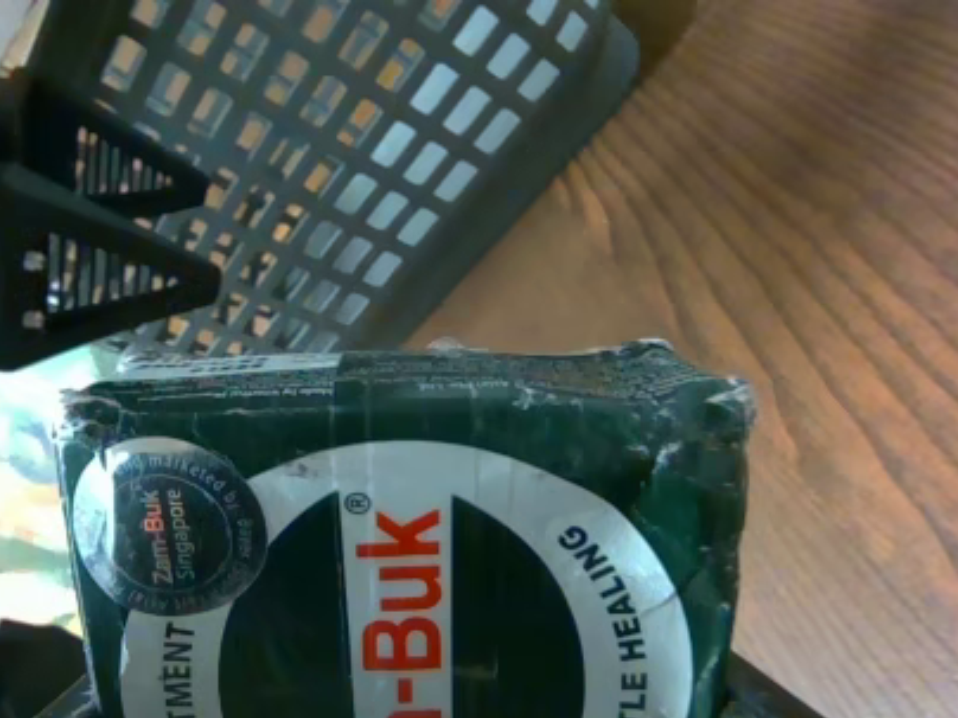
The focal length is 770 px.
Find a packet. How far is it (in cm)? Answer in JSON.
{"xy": [401, 536], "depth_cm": 7.0}
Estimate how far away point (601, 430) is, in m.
0.07
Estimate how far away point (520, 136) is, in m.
0.43
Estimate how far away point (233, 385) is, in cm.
7.0
